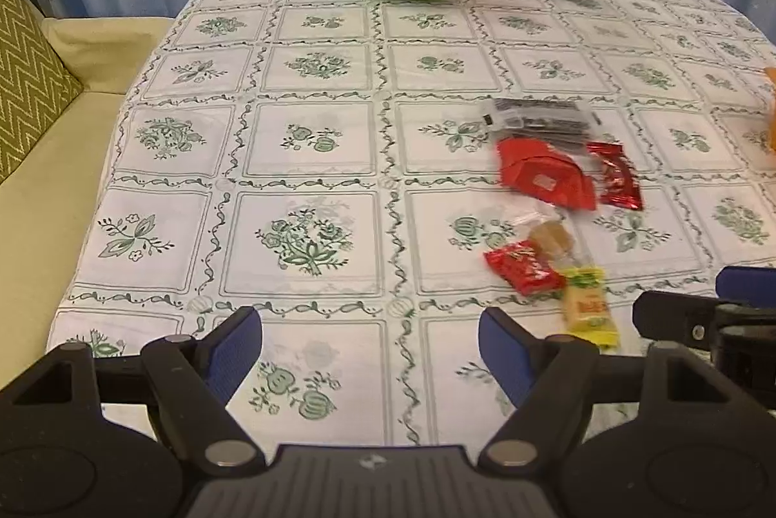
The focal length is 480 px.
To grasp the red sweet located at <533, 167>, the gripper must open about three centimetres.
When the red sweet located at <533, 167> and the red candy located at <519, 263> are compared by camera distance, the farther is the red sweet.
